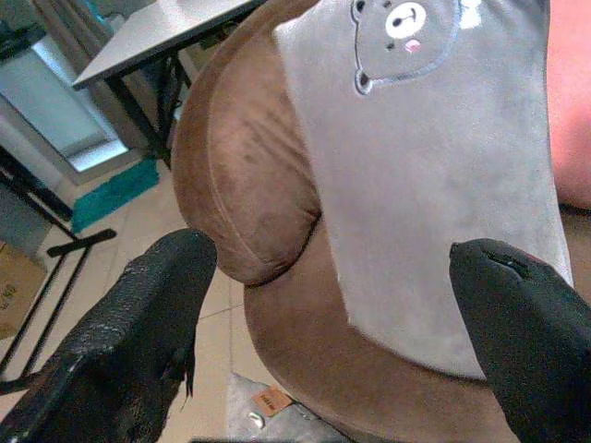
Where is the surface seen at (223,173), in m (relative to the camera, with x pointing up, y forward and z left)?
(0.074, 0.591, 0.122)

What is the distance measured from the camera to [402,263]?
35.8 cm

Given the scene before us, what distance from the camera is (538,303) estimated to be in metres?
0.068

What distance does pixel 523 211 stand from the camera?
29.5 cm

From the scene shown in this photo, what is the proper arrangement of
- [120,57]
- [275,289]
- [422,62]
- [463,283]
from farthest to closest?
[120,57], [275,289], [422,62], [463,283]

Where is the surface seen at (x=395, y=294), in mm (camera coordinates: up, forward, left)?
(-76, 385, -97)

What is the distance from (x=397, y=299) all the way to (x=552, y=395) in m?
0.328

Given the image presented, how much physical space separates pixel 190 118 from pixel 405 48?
44.2 centimetres

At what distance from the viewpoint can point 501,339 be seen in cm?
7.9

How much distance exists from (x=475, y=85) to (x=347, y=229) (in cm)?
17.8

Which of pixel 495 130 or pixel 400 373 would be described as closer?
pixel 495 130

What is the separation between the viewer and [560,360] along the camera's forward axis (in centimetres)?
6.3

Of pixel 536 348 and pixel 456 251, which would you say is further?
pixel 456 251

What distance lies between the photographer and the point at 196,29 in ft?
2.573

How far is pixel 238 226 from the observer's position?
59.8 centimetres

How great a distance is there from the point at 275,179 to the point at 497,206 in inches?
16.20

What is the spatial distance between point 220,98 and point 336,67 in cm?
36.3

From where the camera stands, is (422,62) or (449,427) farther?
(449,427)

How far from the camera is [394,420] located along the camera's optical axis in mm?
473

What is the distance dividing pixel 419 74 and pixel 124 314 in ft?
0.891

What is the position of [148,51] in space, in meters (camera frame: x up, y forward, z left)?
(0.363, 0.797, 0.327)

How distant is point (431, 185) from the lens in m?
0.303

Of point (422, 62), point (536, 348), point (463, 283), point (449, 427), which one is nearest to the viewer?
point (536, 348)
